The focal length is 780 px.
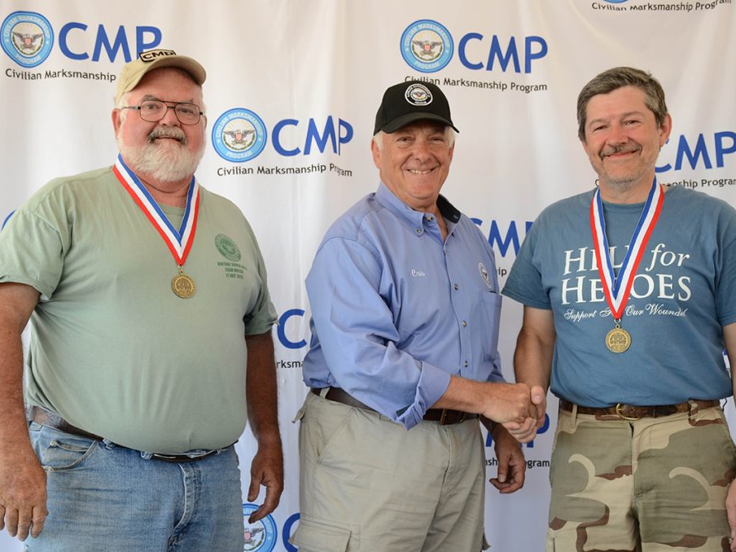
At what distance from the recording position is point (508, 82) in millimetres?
3507

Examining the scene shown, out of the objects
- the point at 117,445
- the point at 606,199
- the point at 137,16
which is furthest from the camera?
the point at 137,16

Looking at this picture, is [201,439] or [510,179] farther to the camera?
[510,179]

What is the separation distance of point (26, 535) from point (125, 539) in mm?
260

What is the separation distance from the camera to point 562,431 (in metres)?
2.45

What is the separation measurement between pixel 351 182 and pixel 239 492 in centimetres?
149

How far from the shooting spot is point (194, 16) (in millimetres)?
3321

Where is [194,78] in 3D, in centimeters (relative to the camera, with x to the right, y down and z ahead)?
(-54, -62, 246)

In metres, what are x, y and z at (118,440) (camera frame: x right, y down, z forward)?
(-0.66, 0.43, 2.05)

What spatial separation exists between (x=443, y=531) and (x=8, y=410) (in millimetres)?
1307

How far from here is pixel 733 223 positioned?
7.79 ft

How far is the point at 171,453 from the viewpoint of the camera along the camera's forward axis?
212 centimetres

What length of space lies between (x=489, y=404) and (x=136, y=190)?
121 centimetres

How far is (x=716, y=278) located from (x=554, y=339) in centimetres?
56

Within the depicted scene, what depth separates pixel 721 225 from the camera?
7.76 feet

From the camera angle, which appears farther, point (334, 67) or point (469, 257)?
point (334, 67)

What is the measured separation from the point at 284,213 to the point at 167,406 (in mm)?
1383

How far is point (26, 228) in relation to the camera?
205 centimetres

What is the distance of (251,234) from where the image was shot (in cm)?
264

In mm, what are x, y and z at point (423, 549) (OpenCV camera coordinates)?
(173, 849, 2430)

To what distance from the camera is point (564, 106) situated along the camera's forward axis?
3.49 meters

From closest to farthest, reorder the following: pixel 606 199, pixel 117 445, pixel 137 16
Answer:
pixel 117 445 → pixel 606 199 → pixel 137 16

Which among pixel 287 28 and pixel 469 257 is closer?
pixel 469 257
